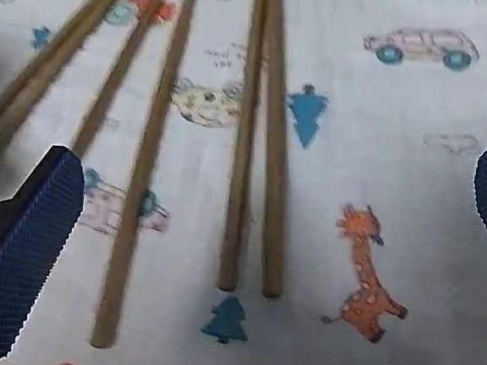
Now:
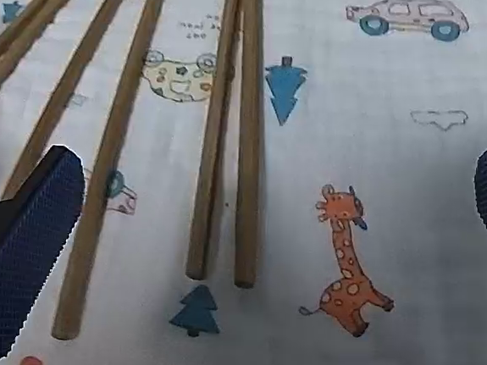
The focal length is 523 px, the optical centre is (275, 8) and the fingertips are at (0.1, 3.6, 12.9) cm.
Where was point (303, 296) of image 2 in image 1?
[325, 306]
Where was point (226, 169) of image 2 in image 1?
[253, 189]
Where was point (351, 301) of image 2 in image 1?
[369, 310]
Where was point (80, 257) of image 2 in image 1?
[116, 271]
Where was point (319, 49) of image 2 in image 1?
[339, 77]
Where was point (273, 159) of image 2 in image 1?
[296, 181]
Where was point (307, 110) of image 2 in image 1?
[328, 135]
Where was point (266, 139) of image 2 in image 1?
[290, 162]
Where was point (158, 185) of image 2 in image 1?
[189, 204]
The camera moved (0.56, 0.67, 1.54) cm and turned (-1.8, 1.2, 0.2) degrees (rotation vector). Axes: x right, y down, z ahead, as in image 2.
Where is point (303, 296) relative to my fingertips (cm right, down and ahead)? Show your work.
Same point in image 1: (325, 306)
Lens distortion: too large to triangulate
Depth ≈ 15.2 cm
Right of the camera ≈ 0.9 cm
Down from the camera ≈ 9.4 cm
From the fingertips = (right, down, depth) − fingertips = (0.9, 9.4, 15.2) − (0.1, 3.6, 12.9) = (0.8, 5.8, 2.3) cm
Between the fingers? no
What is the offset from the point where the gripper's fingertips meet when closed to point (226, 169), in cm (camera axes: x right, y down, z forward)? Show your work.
Same point in image 1: (253, 189)
Lens distortion: small
With the camera's turn undone = (253, 189) rotated by (1.8, -1.2, -0.2) degrees = (243, 171)
Disparity in x = 243 − 226 = 17 px
Pixels from centre = 243 − 275 = -32 px
Depth = (focal length × move right − pixels from centre × move ahead) / disparity = (523 × 0.56 − (-32) × 1.54) / 17 = (292.88 − (-49.28)) / 17 = 342.16 / 17 = 20.1 cm
Right of the camera ≈ -2.0 cm
Down from the camera ≈ 6.4 cm
From the fingertips = (right, down, depth) − fingertips = (-2.0, 6.4, 20.1) − (0.1, 3.6, 12.9) = (-2.1, 2.8, 7.2) cm
Between the fingers? no
